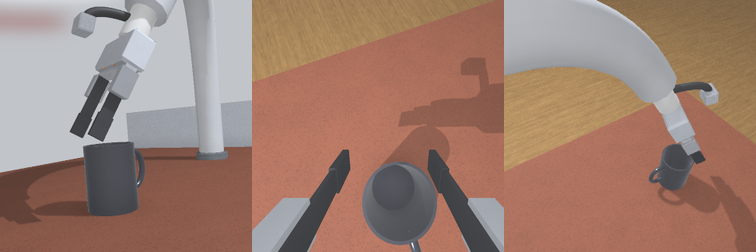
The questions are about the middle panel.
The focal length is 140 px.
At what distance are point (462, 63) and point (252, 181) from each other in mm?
452

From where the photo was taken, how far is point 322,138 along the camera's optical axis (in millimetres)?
258

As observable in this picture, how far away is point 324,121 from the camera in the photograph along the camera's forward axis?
0.267 m

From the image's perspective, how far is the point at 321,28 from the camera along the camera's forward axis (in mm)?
1315

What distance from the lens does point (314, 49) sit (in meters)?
1.255

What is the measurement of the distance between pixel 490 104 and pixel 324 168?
1.112ft

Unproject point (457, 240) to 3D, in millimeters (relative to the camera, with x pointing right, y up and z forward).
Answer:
(124, -178, 206)

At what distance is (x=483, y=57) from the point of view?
0.963ft

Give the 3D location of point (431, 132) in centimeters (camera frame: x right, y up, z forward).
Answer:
(10.1, -1.2, 25.3)

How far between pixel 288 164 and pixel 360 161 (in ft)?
0.395

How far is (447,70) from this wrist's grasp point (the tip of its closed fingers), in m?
0.255

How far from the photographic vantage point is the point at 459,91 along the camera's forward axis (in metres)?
0.273

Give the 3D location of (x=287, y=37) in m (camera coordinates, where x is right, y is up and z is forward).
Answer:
(-0.784, 0.778, 1.298)

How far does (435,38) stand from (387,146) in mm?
272

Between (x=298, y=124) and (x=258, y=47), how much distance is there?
1481 millimetres

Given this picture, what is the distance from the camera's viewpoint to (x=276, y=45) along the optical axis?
127.9 centimetres

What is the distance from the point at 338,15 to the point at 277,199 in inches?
64.30

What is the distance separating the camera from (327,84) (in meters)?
0.288

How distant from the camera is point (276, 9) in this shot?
139.3 centimetres
